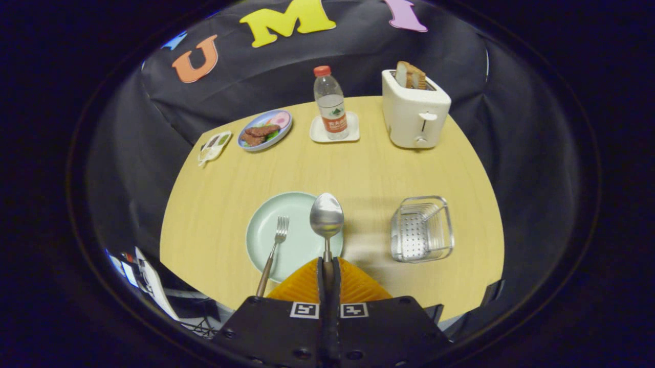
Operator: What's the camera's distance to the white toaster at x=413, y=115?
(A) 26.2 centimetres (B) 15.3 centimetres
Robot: A
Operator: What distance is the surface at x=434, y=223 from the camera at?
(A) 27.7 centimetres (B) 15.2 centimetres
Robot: A
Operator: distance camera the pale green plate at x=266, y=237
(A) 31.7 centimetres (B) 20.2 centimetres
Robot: A
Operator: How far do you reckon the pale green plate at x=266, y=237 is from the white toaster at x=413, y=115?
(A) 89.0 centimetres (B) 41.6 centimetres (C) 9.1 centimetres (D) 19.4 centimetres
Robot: B
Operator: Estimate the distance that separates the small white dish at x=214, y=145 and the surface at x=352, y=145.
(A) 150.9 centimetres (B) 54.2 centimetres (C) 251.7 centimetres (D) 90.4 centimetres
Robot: B
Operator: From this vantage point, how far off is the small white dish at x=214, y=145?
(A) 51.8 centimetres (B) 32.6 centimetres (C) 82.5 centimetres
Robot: A
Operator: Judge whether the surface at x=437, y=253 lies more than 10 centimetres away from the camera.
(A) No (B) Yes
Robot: B
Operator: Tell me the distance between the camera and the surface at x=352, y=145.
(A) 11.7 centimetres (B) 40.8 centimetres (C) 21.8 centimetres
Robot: B
